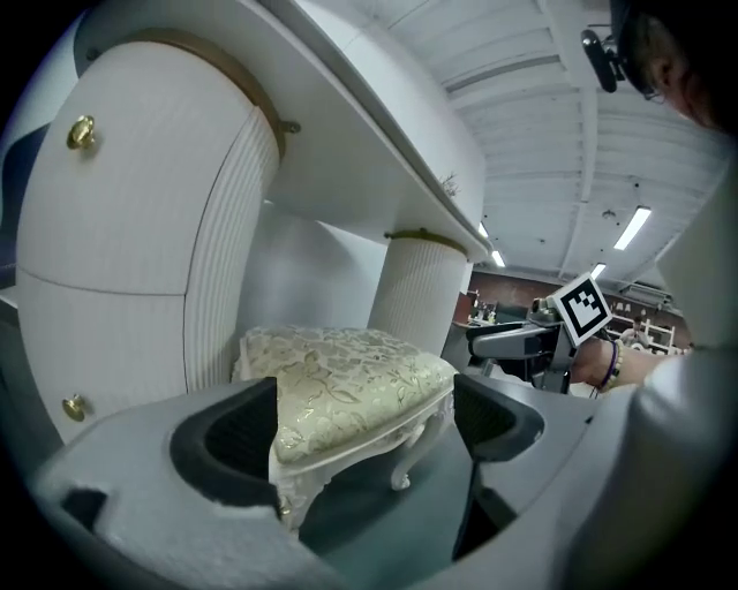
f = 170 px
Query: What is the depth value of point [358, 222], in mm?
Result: 571
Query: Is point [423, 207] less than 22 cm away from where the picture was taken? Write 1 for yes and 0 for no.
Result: 0
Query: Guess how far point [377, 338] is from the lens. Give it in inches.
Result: 14.0
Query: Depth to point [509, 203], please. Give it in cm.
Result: 240.3
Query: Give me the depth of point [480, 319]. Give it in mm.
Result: 3294
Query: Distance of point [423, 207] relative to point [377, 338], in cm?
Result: 30.1
